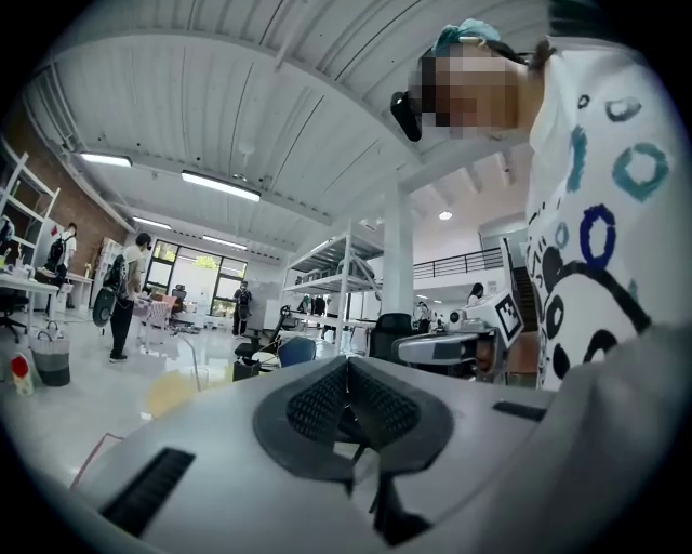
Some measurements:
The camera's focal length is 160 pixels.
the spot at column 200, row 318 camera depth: 4.3 m
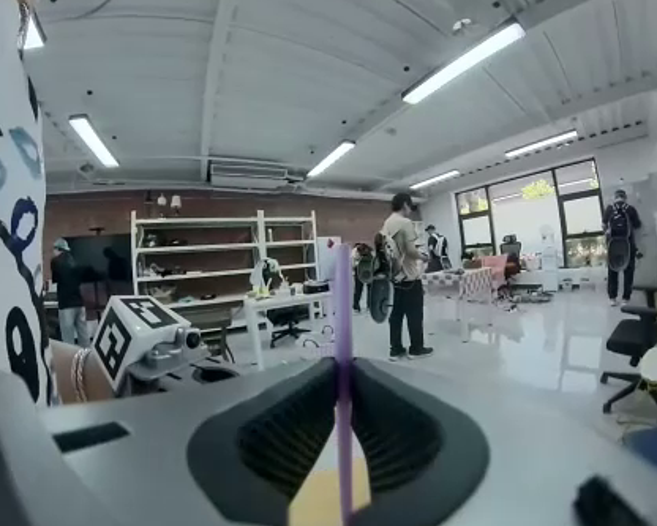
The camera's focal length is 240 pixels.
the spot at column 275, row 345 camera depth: 3.2 m
